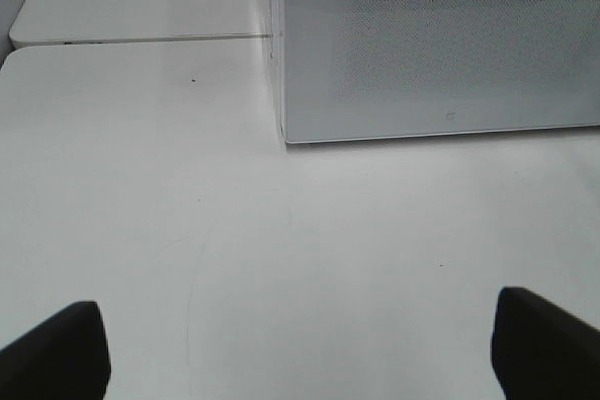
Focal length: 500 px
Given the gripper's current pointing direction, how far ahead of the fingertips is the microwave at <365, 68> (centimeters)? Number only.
37.8

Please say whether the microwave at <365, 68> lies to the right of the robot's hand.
yes

